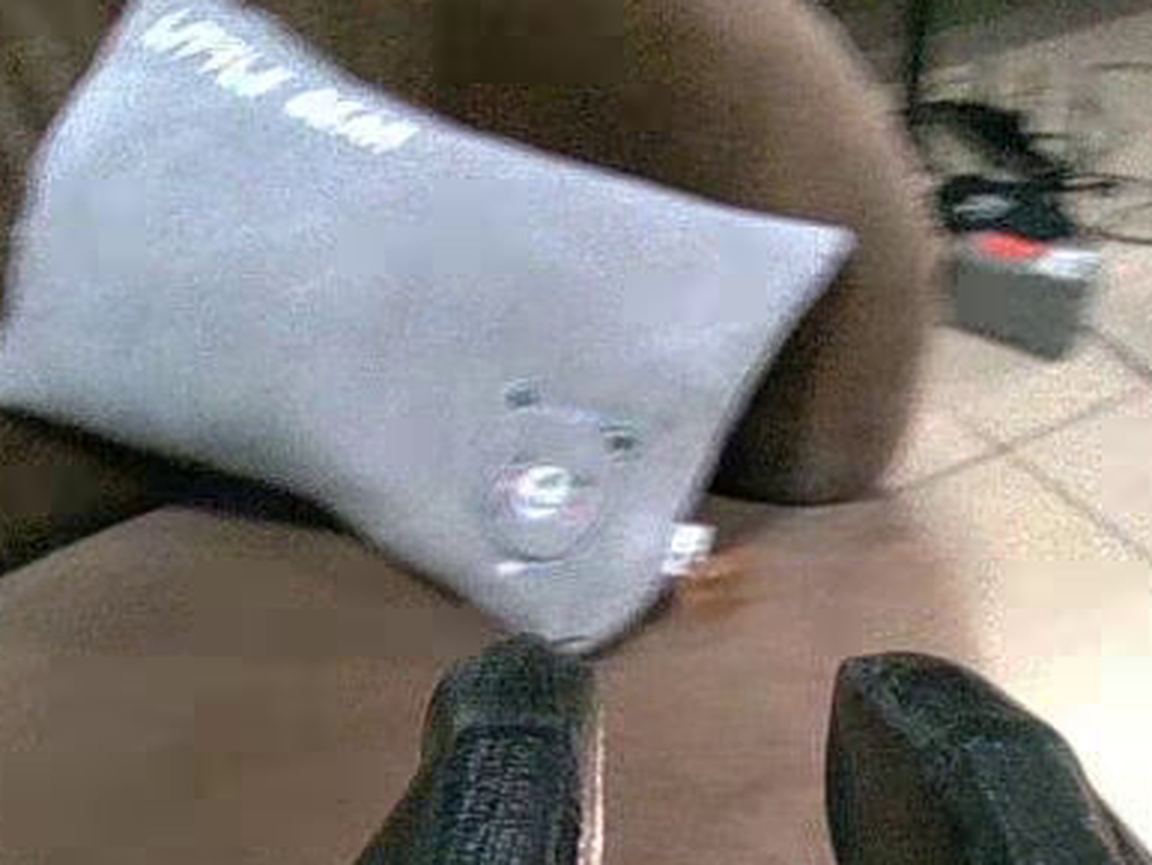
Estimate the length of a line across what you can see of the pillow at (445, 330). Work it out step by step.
Physical size ≈ 38.6 cm
Edge pixels: (39, 151), (716, 450)
Apparent size = √((716 - 39)² + (450 - 151)²) = 740 px
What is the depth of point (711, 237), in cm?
57.9
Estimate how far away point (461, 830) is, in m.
0.066
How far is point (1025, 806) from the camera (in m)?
0.070
